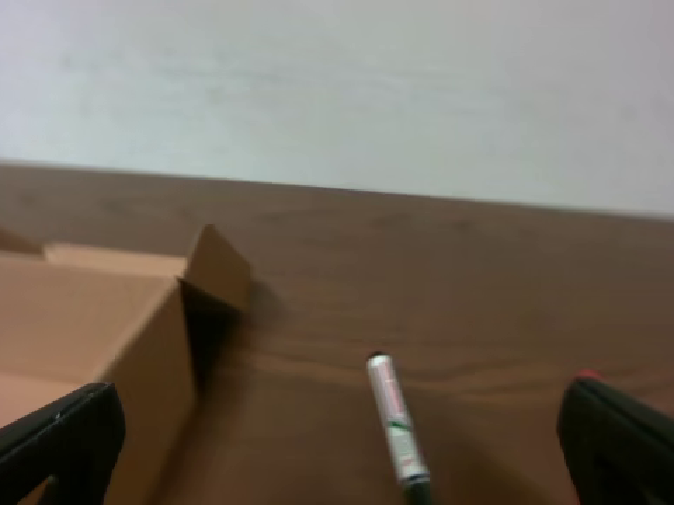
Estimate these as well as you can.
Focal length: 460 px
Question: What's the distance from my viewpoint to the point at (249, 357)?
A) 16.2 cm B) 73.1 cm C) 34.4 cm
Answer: C) 34.4 cm

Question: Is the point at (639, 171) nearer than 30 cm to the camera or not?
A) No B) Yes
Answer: A) No

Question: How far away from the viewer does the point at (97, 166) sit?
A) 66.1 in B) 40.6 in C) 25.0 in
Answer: C) 25.0 in

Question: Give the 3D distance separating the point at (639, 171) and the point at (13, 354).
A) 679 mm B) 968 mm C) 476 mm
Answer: A) 679 mm

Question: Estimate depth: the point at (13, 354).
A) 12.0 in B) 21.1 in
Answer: A) 12.0 in

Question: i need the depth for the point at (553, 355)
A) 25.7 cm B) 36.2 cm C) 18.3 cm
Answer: B) 36.2 cm

